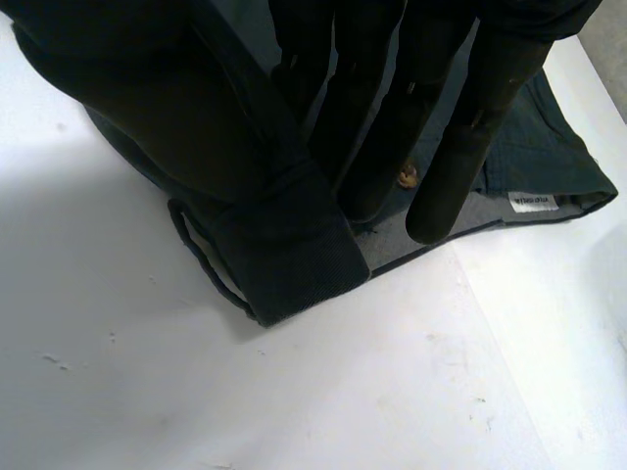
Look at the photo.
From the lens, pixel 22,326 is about 12 centimeters away.
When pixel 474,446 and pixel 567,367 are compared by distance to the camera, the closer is pixel 474,446.
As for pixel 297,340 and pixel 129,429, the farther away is pixel 297,340.
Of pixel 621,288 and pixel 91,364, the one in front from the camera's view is pixel 91,364.
